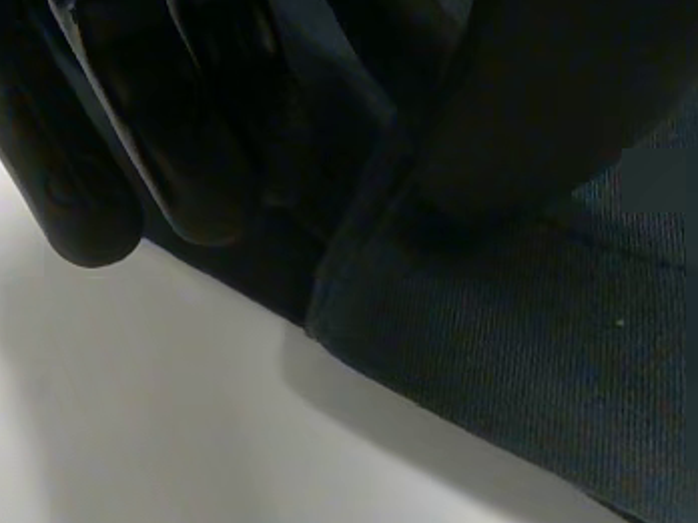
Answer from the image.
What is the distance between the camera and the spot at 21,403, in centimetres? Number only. 16.5
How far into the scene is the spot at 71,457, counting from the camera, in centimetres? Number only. 16.0
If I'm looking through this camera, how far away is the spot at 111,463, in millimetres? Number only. 160
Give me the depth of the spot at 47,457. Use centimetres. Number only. 16.0
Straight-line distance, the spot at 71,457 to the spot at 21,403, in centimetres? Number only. 1.7
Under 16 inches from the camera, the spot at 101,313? Yes.
